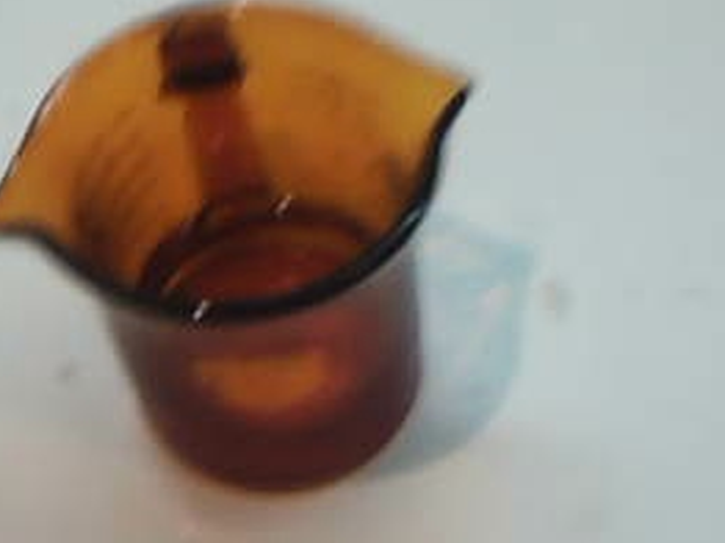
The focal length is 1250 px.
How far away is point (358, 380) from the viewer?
0.190 metres

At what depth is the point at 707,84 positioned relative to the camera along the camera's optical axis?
0.838ft

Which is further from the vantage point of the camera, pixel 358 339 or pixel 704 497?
pixel 704 497

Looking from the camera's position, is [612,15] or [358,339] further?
[612,15]

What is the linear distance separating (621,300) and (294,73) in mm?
74

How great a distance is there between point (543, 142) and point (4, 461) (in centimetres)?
11.7

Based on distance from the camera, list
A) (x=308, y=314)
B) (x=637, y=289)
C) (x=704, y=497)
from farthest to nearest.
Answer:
(x=637, y=289)
(x=704, y=497)
(x=308, y=314)

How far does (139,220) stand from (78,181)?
20mm

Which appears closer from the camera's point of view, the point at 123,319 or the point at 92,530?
the point at 123,319

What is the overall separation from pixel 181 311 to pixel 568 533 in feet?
0.262

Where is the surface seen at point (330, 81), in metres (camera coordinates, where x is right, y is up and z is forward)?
(-0.005, 0.029, 0.193)

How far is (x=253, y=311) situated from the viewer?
0.154 metres

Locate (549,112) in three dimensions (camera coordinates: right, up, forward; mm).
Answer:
(37, 32, 254)

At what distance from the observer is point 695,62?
25.9 cm

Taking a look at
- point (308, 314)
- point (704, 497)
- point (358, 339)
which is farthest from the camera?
point (704, 497)

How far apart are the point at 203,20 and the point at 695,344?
0.329 ft

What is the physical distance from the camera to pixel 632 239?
0.234 m

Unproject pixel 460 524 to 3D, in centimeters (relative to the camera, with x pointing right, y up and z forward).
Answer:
(1.5, -3.9, 20.4)

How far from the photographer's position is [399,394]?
0.676ft

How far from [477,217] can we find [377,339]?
5.9 cm

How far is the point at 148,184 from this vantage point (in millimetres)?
200

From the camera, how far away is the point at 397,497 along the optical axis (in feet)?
0.680

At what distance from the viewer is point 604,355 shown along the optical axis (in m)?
0.221
